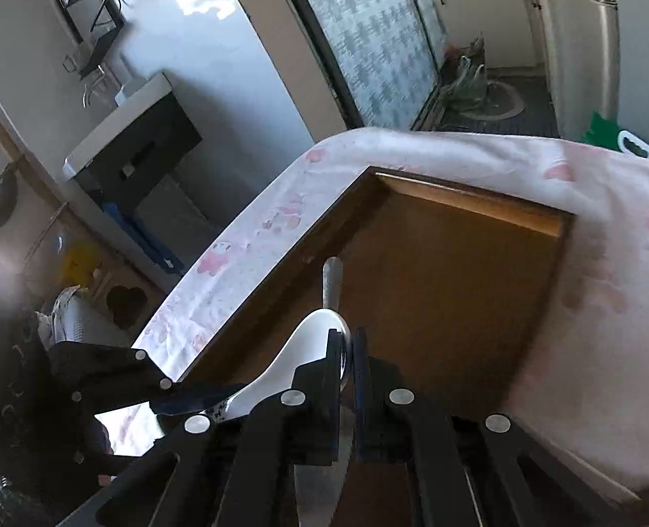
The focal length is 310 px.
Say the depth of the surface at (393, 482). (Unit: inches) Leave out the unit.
4.9
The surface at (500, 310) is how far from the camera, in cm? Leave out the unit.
15.6
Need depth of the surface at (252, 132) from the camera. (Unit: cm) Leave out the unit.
71.7
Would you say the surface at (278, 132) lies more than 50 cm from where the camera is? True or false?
true
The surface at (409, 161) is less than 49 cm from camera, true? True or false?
true
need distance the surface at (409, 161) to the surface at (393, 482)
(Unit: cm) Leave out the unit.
27.1
